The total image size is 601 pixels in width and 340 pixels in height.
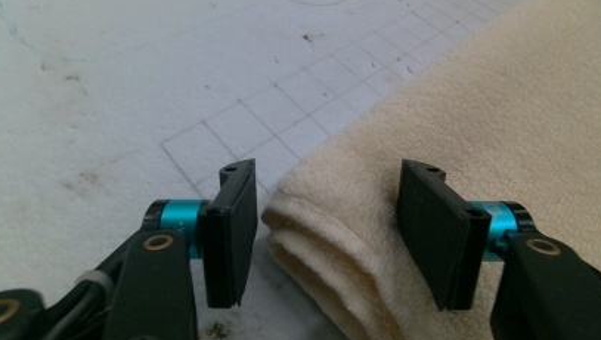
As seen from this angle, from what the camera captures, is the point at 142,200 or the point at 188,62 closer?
the point at 142,200

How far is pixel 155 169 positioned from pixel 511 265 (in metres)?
0.113

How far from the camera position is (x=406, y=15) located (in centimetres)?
20.5

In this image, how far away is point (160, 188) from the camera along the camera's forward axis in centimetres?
11.5

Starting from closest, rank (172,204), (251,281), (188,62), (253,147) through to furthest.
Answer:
(172,204), (251,281), (253,147), (188,62)

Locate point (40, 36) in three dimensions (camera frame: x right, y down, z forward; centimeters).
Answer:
(-12.2, -6.3, 14.8)

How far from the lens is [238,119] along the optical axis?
0.138m

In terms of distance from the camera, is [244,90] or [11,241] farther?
[244,90]

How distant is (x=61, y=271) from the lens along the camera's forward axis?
0.315 feet

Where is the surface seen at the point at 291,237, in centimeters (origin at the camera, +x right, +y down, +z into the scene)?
(-0.3, 1.9, 8.9)

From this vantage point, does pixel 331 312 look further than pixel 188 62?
No

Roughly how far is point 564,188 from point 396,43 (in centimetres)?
11.1

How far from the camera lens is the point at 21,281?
3.65 inches

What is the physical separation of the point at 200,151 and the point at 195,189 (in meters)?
0.017

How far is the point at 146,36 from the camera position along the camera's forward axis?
15.9 centimetres

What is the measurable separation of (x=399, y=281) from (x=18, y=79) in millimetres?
167

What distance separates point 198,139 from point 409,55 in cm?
12.7

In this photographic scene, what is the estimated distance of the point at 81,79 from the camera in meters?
0.138

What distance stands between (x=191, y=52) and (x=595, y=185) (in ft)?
0.624

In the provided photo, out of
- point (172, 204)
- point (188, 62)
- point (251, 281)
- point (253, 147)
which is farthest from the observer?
point (188, 62)

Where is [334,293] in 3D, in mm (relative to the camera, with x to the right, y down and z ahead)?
(9, 33, 85)

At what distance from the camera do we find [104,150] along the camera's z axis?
0.395 feet

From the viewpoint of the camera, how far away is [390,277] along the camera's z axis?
8.6cm
